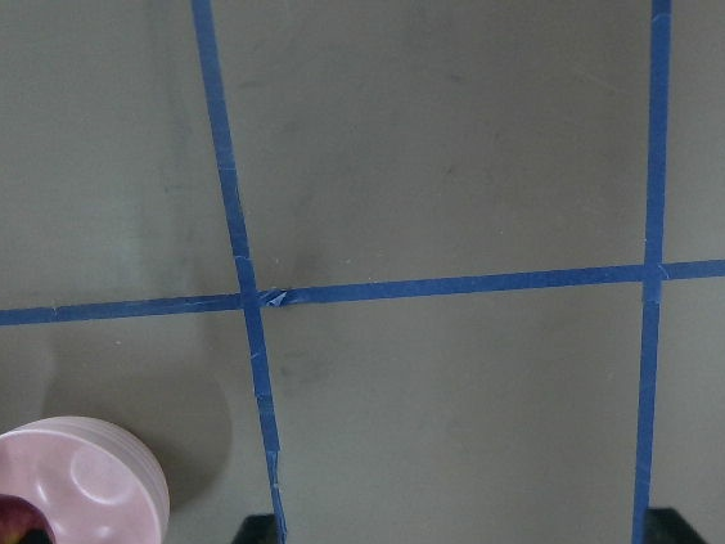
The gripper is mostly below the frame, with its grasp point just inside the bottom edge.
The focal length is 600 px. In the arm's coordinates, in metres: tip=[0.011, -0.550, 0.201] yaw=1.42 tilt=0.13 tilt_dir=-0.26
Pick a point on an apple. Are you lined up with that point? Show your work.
Apple: at (19, 517)
Going straight down, the gripper lands at: (439, 332)
Error right in the image ~ -0.206 m
Error up in the image ~ -0.066 m
Image right, in the arm's axes = (cos(yaw), sin(yaw)) = (cos(1.42), sin(1.42)) = (0.150, 0.989)
Image up, in the arm's axes = (-sin(yaw), cos(yaw)) = (-0.989, 0.150)
Move = error right * image right + error up * image up = -0.206 * (0.150, 0.989) + (-0.066) * (-0.989, 0.150) = (0.034, -0.214) m
New position = tip + move = (0.011, -0.550) + (0.034, -0.214) = (0.045, -0.764) m
Length of the move = sqrt(0.034**2 + (-0.214)**2) = 0.217 m
Lined up (within 0.02 m)? 0.217 >= 0.02, so no
